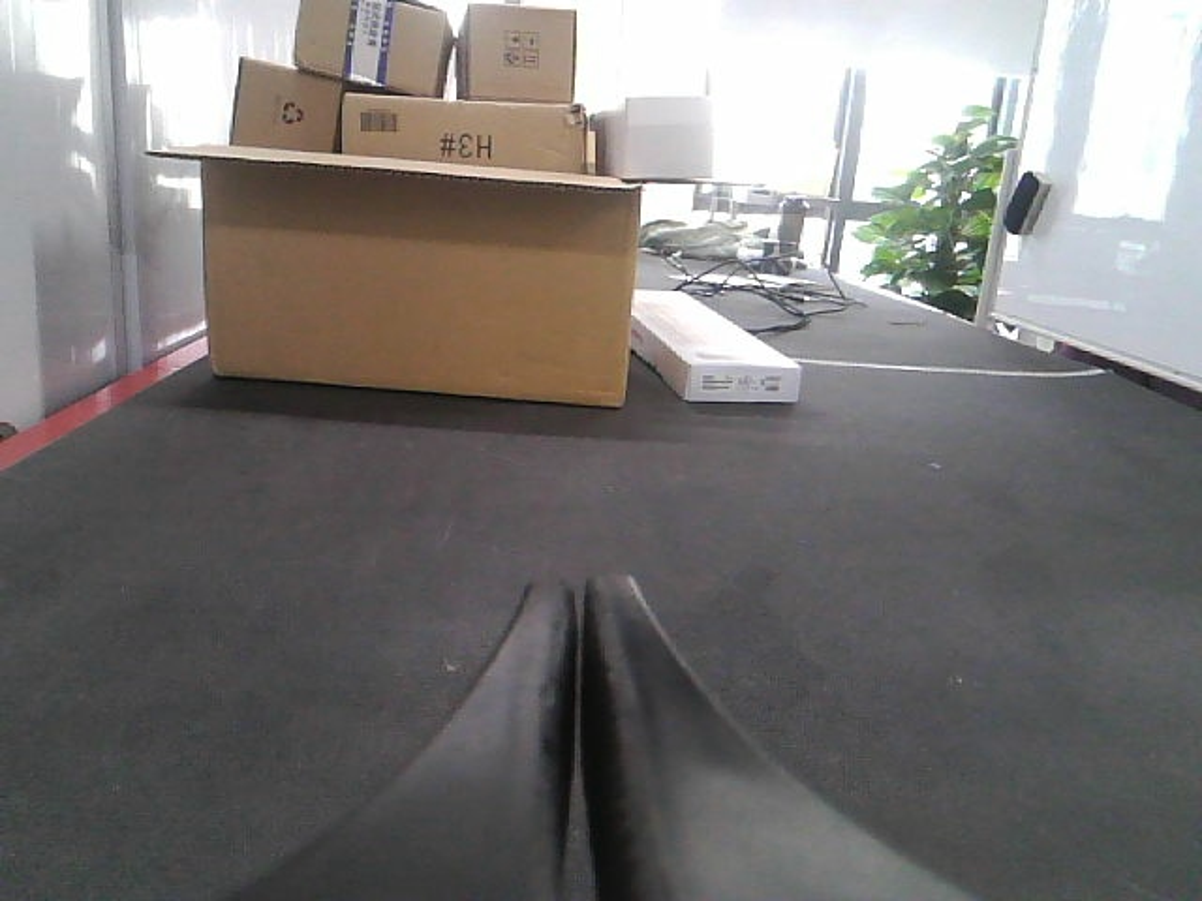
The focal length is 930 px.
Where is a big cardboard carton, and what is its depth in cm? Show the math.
Location: (423, 282)
Opposite edges: (206, 259), (631, 294)
Apparent size = √((631 − 206)² + (294 − 259)²) = 426 px
Real size ≈ 43.7 cm
Distance from the camera = focal length × real size / apparent size = 930 × 43.7 / 426 = 95.4 cm
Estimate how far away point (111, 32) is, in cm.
97.1
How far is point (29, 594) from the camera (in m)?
0.526
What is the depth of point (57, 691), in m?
0.437
